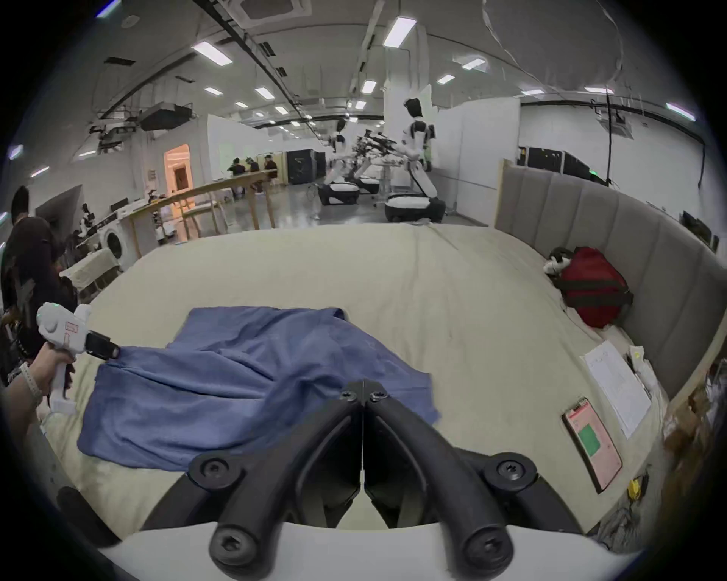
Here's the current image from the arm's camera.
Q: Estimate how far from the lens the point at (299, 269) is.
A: About 22.6 in.
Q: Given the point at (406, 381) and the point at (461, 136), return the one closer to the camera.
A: The point at (406, 381).
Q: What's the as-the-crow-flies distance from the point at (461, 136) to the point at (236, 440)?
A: About 142.4 in.
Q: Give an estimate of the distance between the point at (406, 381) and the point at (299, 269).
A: About 16.7 in.
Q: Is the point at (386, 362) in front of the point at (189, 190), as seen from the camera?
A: Yes.
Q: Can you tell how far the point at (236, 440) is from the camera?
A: About 7.5 in.
